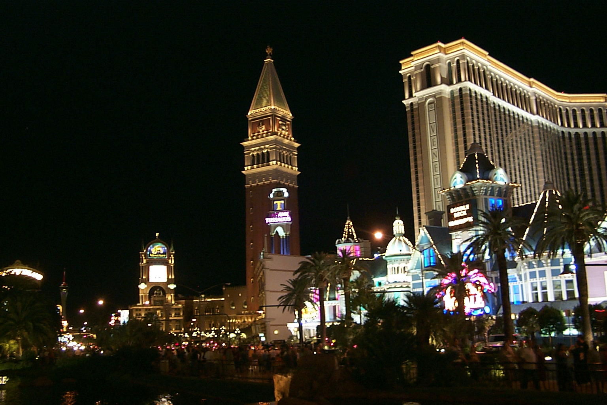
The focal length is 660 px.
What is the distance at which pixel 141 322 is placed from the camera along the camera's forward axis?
185 ft

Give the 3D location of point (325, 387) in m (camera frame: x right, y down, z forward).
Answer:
(0.72, 6.08, 21.64)

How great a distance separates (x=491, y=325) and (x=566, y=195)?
2648 centimetres

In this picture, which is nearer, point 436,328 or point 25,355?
point 436,328

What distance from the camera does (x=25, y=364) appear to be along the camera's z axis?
2014 inches

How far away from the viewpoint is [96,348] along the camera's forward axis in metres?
70.8

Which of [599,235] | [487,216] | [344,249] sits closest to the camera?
[599,235]

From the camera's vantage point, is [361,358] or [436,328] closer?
[361,358]

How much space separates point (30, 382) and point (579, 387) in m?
29.6

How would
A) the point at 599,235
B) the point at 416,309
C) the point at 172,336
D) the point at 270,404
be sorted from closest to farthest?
the point at 270,404
the point at 416,309
the point at 599,235
the point at 172,336

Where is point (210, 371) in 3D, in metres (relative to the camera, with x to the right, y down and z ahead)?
(-4.97, 9.01, 35.06)

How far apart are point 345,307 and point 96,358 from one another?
23.2 m

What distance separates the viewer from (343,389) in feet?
76.7

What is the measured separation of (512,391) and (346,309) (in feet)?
116

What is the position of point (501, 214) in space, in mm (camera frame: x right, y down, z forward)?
(16085, 946, 53250)

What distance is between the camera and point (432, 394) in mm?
22047

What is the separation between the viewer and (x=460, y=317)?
42.1 meters

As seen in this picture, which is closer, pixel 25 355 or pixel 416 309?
pixel 416 309

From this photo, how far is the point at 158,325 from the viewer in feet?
258

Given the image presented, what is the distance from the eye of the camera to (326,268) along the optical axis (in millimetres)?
64562

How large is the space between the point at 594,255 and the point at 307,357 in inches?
2245

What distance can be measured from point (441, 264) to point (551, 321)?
17643 millimetres

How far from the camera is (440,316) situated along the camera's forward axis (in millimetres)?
36281
